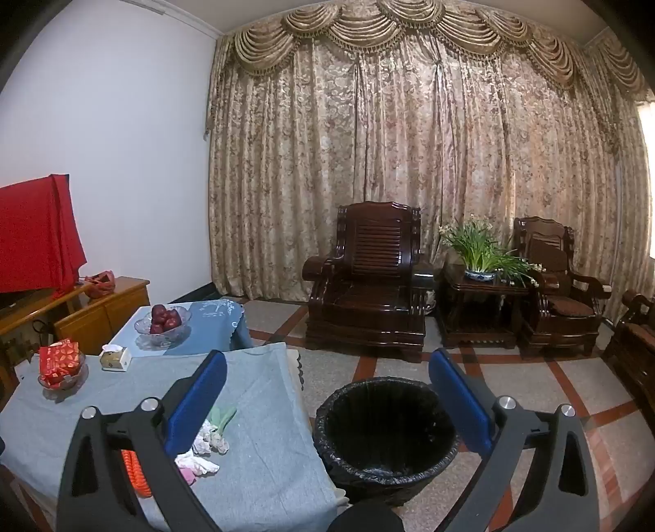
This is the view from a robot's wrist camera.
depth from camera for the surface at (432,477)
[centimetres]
It's roughly 34.9 centimetres from the lens.
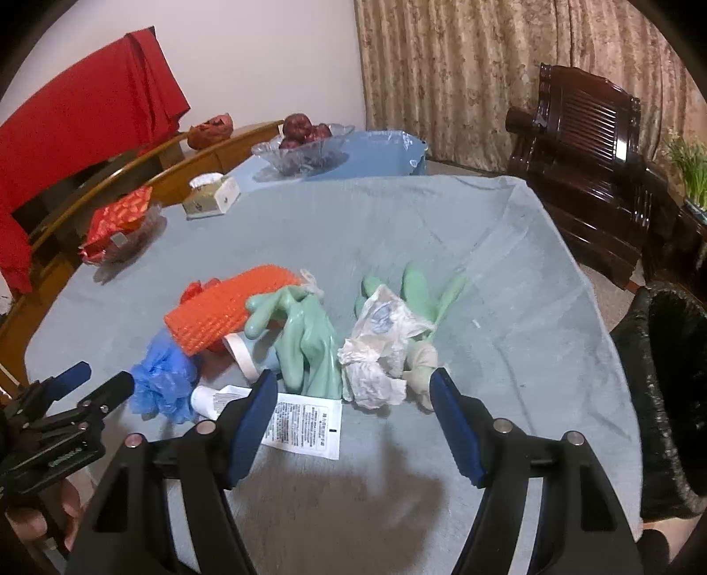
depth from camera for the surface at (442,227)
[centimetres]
It's roughly 35.7 centimetres from the lens.
